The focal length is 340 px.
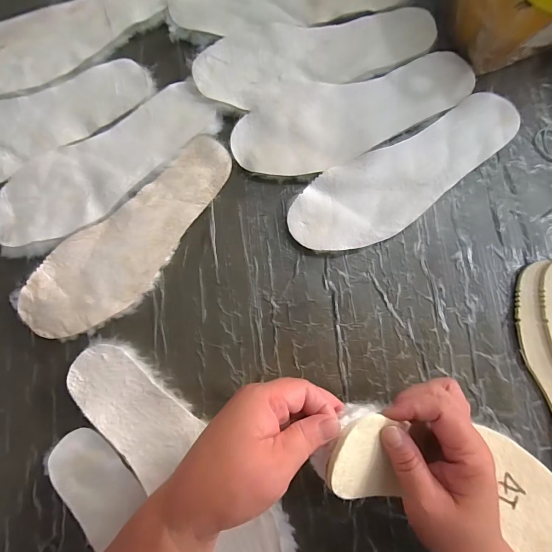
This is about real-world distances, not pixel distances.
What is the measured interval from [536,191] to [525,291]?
0.109 meters

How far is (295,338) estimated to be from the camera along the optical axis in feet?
1.131

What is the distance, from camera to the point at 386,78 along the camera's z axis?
0.363 meters

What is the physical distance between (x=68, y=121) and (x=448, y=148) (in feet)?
1.298

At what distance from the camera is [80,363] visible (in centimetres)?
32.5

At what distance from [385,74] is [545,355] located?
32.4 centimetres

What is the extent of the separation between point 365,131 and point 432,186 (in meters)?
0.090

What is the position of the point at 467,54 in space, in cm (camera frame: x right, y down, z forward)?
(19.9, -23.0, 35.6)

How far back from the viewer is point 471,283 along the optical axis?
1.138ft

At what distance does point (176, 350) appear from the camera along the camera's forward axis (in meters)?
0.347

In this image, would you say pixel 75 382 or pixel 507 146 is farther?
pixel 507 146

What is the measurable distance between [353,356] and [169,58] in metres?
0.383

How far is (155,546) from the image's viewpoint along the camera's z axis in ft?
0.649

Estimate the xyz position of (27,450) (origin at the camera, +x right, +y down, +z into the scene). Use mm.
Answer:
(-241, 170, 332)

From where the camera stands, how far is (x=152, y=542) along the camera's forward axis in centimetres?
19.9

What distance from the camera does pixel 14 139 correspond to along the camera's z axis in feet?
1.170

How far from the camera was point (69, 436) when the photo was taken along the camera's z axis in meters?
0.320

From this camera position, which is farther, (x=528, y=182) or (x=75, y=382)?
(x=528, y=182)

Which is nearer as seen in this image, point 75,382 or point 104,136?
point 75,382

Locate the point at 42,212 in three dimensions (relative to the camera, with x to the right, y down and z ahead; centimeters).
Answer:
(-23.8, -6.4, 34.8)

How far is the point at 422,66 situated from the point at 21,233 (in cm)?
45.0
